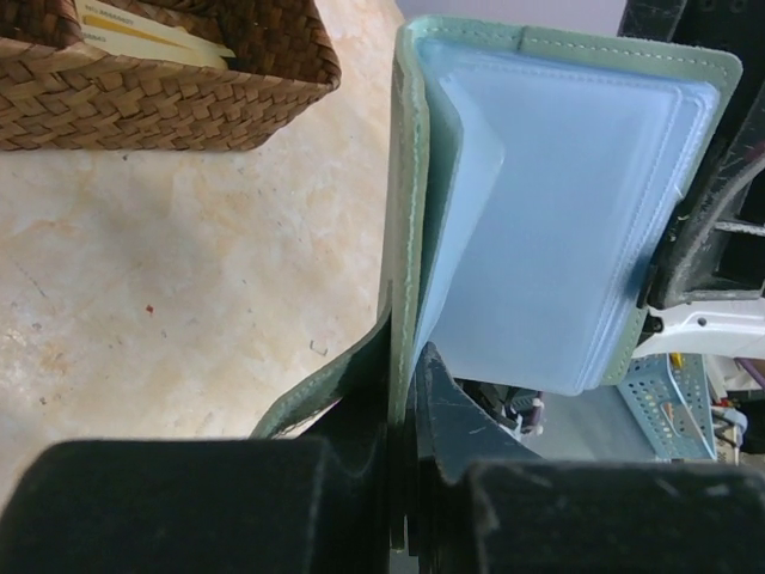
Input: How far must the jaws travel forward to reach the level of the basket near (6, 86)? Measure in m.
Output: 0.087 m
Input: Please report the left/right offset of the basket near (6, 86) from the gripper. Measure in m.
Output: left by 0.141 m
